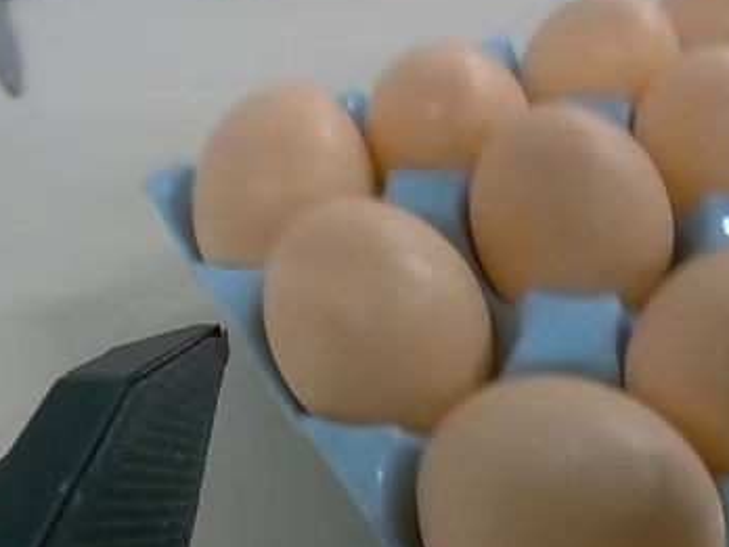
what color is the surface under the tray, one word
White

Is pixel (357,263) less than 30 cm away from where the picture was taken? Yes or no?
yes

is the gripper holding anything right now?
No, nothing visible in its grip.

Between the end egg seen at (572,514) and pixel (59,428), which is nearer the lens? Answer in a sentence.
Pixel (59,428) is the nearer one.

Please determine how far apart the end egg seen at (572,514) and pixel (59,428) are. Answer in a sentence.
That's roughly 6.5 cm.

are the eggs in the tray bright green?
No, they're light brown.

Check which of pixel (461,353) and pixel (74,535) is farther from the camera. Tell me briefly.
pixel (461,353)

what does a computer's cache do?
Keeps frequently used data quick to access.

